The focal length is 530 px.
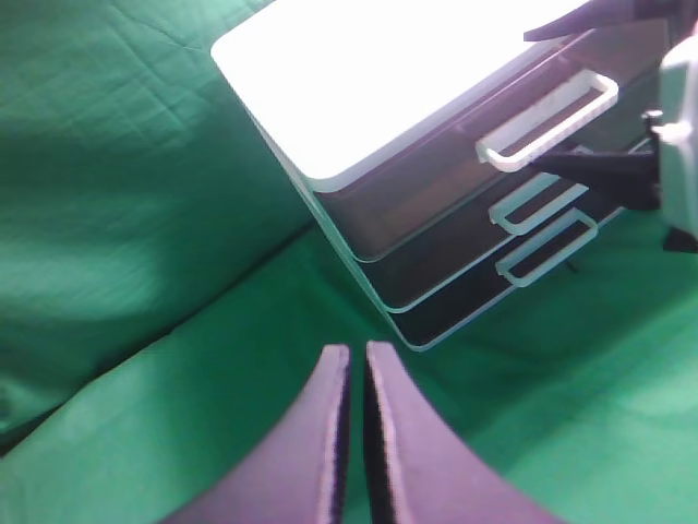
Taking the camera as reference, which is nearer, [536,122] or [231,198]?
[536,122]

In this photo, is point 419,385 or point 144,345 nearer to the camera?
point 419,385

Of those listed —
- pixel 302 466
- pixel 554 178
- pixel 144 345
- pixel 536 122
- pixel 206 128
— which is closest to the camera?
pixel 302 466

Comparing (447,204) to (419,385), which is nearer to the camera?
(447,204)

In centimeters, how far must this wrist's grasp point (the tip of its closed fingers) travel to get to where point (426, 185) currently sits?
30.1

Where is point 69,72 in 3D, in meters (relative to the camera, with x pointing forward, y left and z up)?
(0.486, 0.251, 0.154)

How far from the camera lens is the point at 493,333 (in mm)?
571

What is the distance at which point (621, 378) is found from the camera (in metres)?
0.505

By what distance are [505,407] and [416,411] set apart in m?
0.475

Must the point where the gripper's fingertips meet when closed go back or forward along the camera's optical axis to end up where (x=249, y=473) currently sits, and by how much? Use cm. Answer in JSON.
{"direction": "back", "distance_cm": 4.9}

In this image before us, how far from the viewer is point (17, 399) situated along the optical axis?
64.8 centimetres

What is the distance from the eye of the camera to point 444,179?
41.1cm

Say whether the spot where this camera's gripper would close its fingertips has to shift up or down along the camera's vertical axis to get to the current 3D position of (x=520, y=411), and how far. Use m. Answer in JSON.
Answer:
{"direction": "down", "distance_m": 0.128}

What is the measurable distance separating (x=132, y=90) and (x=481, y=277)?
1.274 ft

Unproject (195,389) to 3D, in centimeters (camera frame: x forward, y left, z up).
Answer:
(64.5, 18.4, -17.3)

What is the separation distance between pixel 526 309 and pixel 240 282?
0.368 meters

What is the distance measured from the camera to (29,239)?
1.805 feet

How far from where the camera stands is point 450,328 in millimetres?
580

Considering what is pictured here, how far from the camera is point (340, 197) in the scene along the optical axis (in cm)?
37.7

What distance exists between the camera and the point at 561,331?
549mm

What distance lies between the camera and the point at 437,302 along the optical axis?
537 mm

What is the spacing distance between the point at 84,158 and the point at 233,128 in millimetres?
152

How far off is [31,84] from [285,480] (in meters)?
0.518

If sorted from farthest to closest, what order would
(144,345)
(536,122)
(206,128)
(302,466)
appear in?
1. (144,345)
2. (206,128)
3. (536,122)
4. (302,466)

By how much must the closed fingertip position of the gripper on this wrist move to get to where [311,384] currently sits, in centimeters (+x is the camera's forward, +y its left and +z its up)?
(-2.3, 0.9, 0.6)

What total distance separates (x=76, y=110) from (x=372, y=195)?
0.308 m

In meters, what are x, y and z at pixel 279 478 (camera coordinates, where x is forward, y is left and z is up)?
(0.070, 0.009, -0.030)
